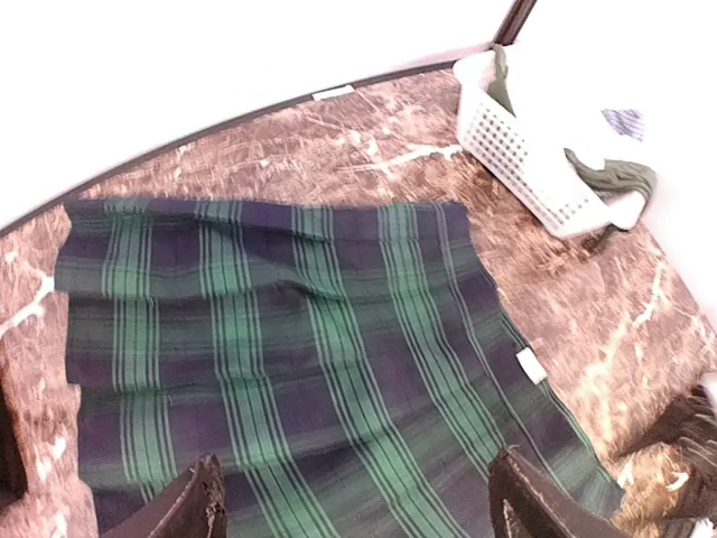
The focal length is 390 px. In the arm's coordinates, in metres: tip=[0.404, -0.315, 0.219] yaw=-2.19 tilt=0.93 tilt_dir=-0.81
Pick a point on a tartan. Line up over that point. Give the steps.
Tartan: at (325, 348)
Going straight down, the gripper lands at: (295, 464)
Gap right in the image ≈ 0.021 m
Gap up in the image ≈ 0.093 m
Image right, in the arm's axes = (cos(yaw), sin(yaw)) = (cos(-2.19), sin(-2.19)) = (-0.580, -0.814)
Image up, in the arm's axes = (-sin(yaw), cos(yaw)) = (0.814, -0.580)
Move = gap right · image right + gap up · image up = 0.021 · (-0.580, -0.814) + 0.093 · (0.814, -0.580) = (0.064, -0.071) m
Target = tip + move = (0.404, -0.315) + (0.064, -0.071) = (0.468, -0.386) m
Distance to move = √(0.064² + (-0.071)²) = 0.096 m
Lined up to begin with (within 0.02 m)? 0.096 ≥ 0.02, so no
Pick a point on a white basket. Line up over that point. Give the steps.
White basket: at (531, 165)
Going straight down, the gripper lands at: (295, 464)
Gap right in the image ≈ 0.236 m
Gap up in the image ≈ 0.285 m
Image right, in the arm's axes = (cos(yaw), sin(yaw)) = (cos(-2.19), sin(-2.19)) = (-0.580, -0.814)
Image up, in the arm's axes = (-sin(yaw), cos(yaw)) = (0.814, -0.580)
Move = gap right · image right + gap up · image up = 0.236 · (-0.580, -0.814) + 0.285 · (0.814, -0.580) = (0.095, -0.357) m
Target = tip + move = (0.404, -0.315) + (0.095, -0.357) = (0.499, -0.672) m
Distance to move = √(0.095² + (-0.357)²) = 0.369 m
Lined up to begin with (within 0.02 m)? 0.369 ≥ 0.02, so no
